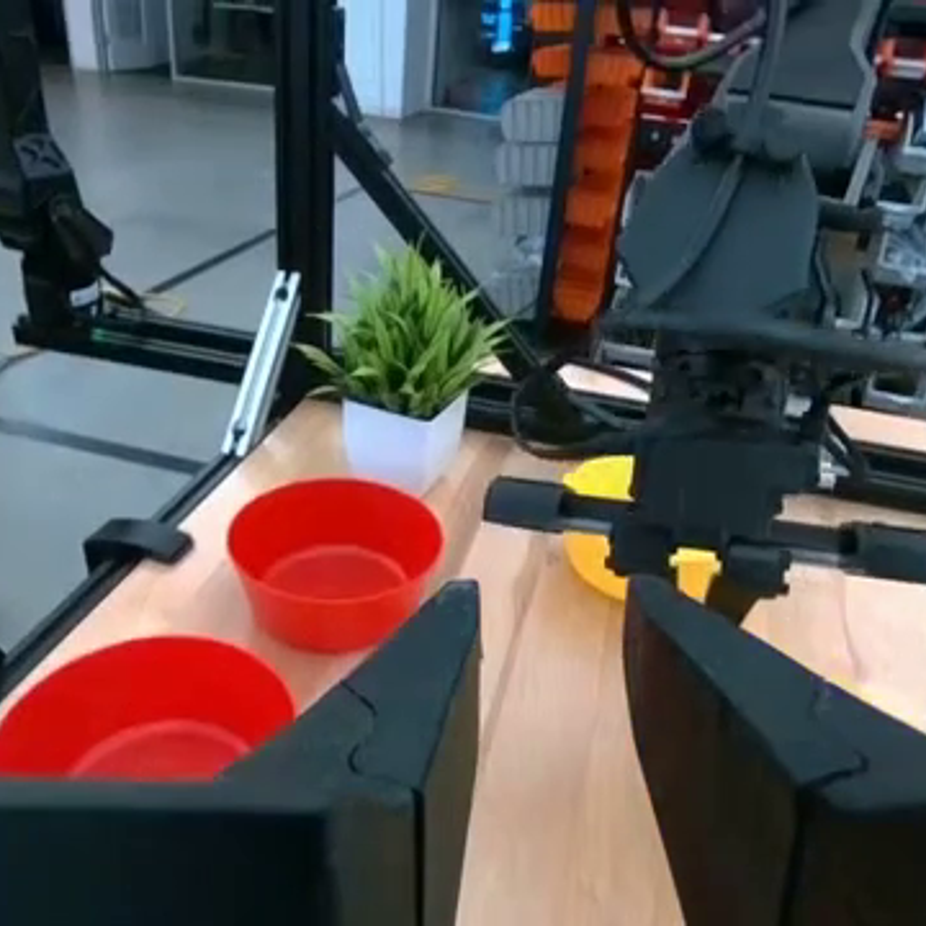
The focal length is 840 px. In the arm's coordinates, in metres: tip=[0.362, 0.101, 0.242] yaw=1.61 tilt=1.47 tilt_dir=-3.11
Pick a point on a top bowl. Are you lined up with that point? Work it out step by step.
Top bowl: pixel (338, 538)
Spot straight below the gripper: below the image
Error right in the image ~ -0.073 m
Error up in the image ~ 0.357 m
Image right, in the arm's axes = (cos(yaw), sin(yaw)) = (cos(1.61), sin(1.61)) = (-0.039, 0.999)
Image up, in the arm's axes = (-sin(yaw), cos(yaw)) = (-0.999, -0.039)
Move = error right * image right + error up * image up = -0.073 * (-0.039, 0.999) + 0.357 * (-0.999, -0.039) = (-0.354, -0.087) m
New position = tip + move = (0.362, 0.101) + (-0.354, -0.087) = (0.008, 0.014) m
Distance to move = sqrt((-0.354)**2 + (-0.087)**2) = 0.365 m
Lined up (within 0.02 m)? 0.365 >= 0.02, so no
